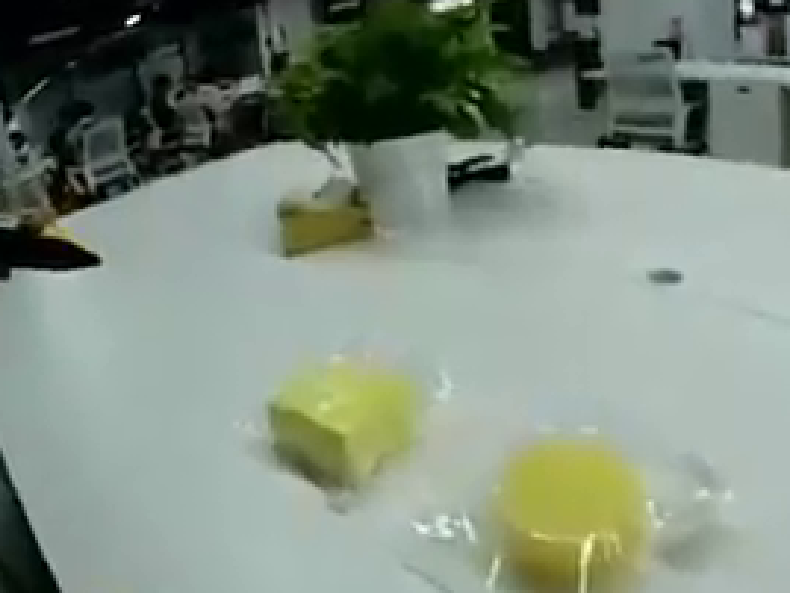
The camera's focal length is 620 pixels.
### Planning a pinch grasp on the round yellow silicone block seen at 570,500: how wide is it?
7.8 centimeters

